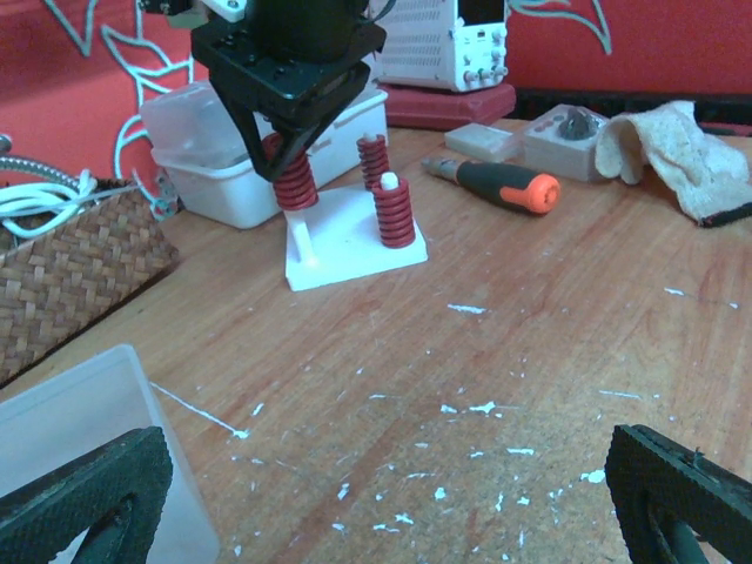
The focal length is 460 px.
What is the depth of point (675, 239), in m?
0.36
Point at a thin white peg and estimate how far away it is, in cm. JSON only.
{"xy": [303, 239], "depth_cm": 37.7}
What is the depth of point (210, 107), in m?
0.43
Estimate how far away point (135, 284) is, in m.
0.40
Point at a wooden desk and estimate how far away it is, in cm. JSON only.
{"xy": [529, 341], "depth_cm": 29.6}
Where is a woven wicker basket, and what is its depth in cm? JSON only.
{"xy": [65, 276], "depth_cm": 36.0}
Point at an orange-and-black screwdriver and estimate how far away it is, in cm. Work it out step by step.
Position in the image: (494, 182)
Opposite edges: (485, 200), (495, 163)
Span in pixels = sqrt((495 - 485)^2 + (200 - 163)^2) = 38 px
Real span ≈ 3.6 cm
Depth = focal length * real span / span in pixels = 460 * 3.6 / 38 = 43.6 cm
